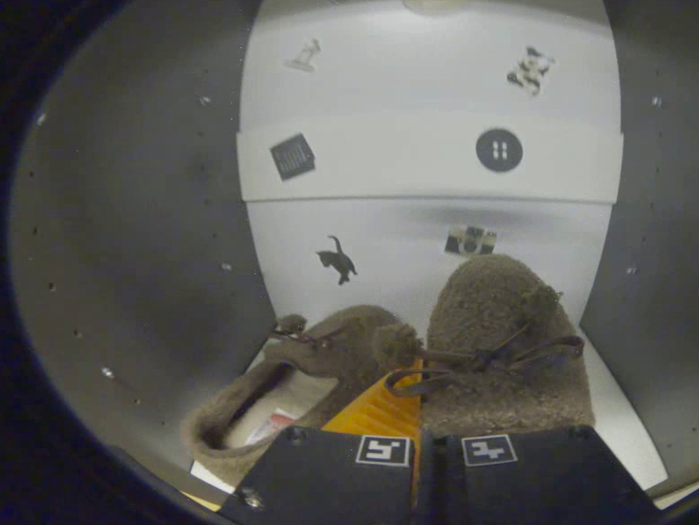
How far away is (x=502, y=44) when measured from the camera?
13.0cm

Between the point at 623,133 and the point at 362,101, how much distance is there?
8.46 inches

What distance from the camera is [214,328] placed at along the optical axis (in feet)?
0.715

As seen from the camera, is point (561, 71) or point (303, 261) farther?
point (303, 261)

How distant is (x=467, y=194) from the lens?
7.49 inches

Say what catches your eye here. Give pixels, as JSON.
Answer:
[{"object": "open white shoe cabinet", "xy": [145, 212]}]

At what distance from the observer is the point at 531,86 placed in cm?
13.9

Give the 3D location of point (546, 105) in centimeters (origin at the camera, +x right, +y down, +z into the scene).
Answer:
(13.3, -13.2, 14.2)

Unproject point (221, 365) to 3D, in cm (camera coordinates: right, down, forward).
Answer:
(-11.9, 10.1, 21.9)

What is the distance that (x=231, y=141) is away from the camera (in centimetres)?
21.3

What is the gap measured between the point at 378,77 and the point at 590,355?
0.334 metres

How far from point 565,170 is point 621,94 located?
10.7 cm

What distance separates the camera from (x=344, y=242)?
0.794 feet

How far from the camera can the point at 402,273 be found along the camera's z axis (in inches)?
9.54

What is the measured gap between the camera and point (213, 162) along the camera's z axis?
20.1 centimetres

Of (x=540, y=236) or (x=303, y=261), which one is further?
(x=303, y=261)

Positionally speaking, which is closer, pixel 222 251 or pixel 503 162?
pixel 503 162

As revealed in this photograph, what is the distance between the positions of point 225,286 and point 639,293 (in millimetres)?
334
